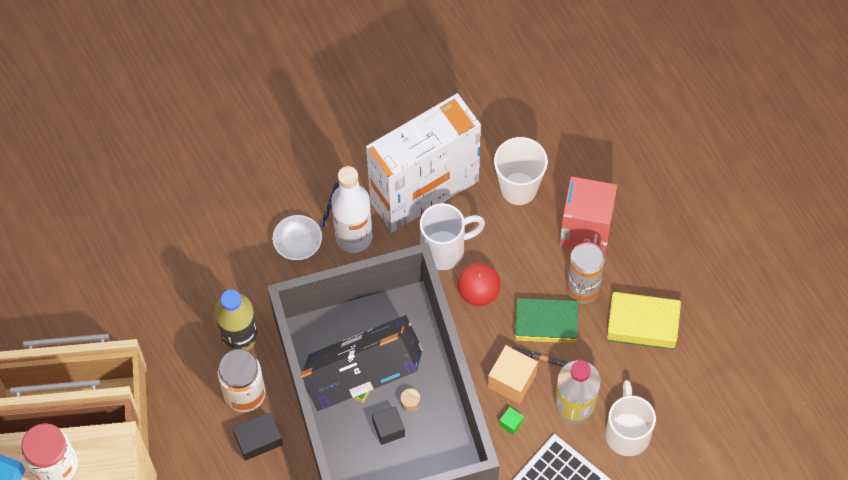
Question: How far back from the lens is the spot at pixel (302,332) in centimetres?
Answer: 345 centimetres

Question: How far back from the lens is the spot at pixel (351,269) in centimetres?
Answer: 337 centimetres

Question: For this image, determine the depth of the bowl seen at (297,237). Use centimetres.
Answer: 352 centimetres

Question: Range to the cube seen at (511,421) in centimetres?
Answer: 337 centimetres

